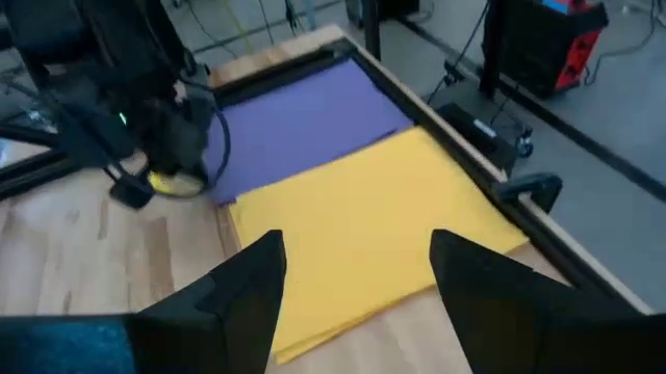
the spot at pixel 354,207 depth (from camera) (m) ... 0.456
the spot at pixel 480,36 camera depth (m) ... 2.068
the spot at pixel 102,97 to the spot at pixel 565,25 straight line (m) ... 1.741
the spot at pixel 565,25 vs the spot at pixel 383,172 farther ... spot at pixel 565,25
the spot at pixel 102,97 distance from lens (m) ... 0.340
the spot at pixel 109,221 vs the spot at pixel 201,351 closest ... spot at pixel 201,351
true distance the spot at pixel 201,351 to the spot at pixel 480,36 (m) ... 2.422
